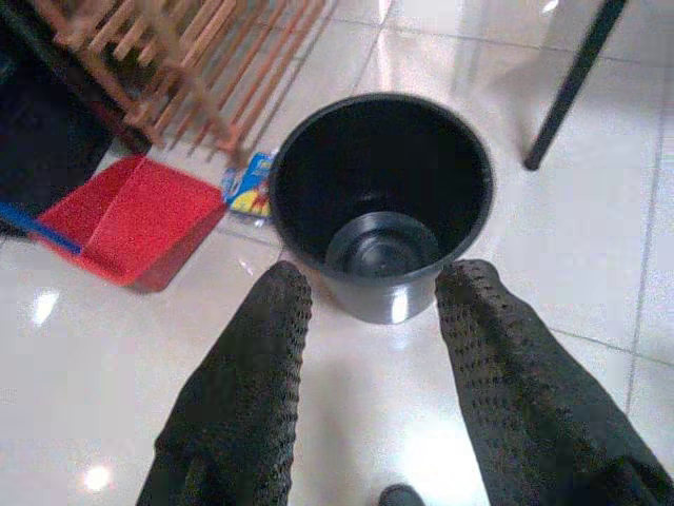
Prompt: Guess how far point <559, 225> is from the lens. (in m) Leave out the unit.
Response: 0.719

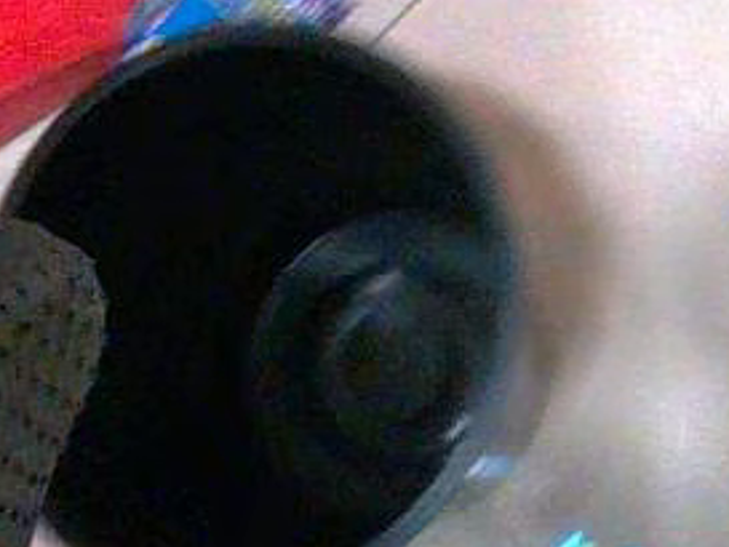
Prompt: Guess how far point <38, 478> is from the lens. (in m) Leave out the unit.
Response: 0.092

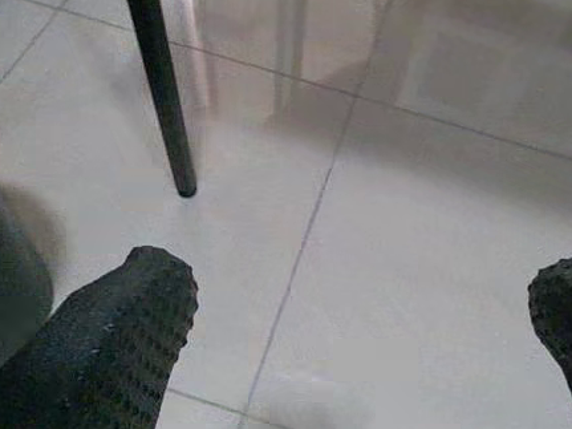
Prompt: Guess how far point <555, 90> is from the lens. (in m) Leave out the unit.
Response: 0.919

